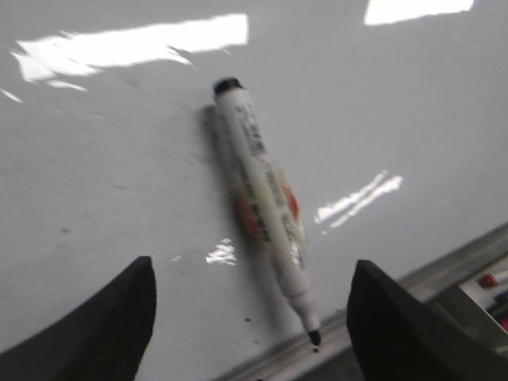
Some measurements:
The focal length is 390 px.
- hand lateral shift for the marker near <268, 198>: 7 millimeters to the right
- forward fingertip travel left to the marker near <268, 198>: 59 millimeters
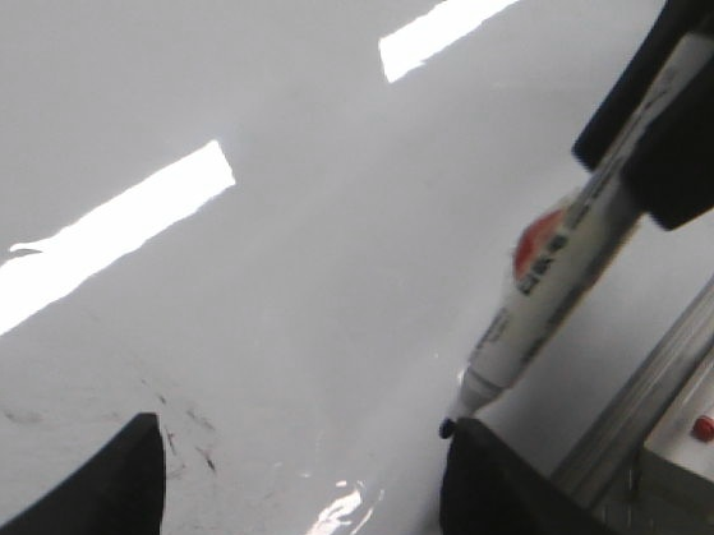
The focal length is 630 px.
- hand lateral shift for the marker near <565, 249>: 68 millimeters to the right
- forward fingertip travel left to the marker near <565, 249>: 58 millimeters
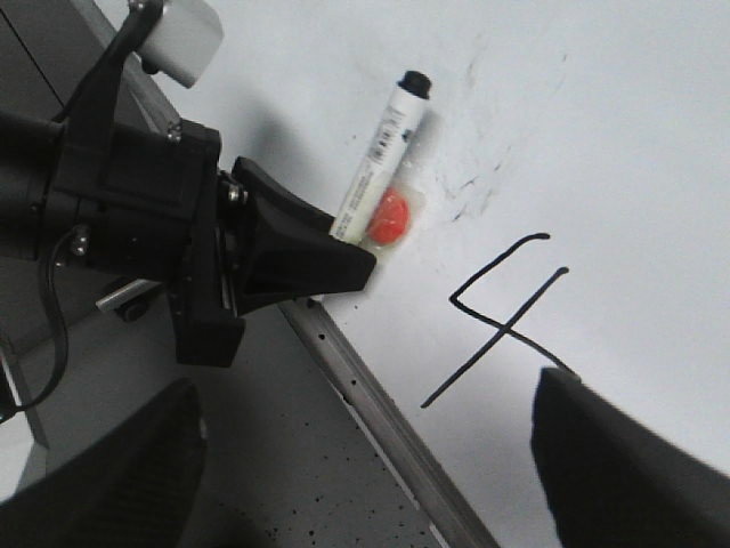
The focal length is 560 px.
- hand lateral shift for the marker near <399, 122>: 16 millimeters to the right
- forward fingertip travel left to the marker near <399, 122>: 165 millimeters
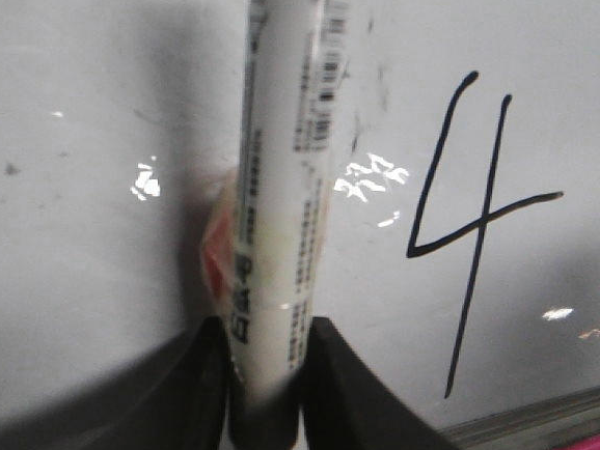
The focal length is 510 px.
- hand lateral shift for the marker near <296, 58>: 4 millimeters to the right
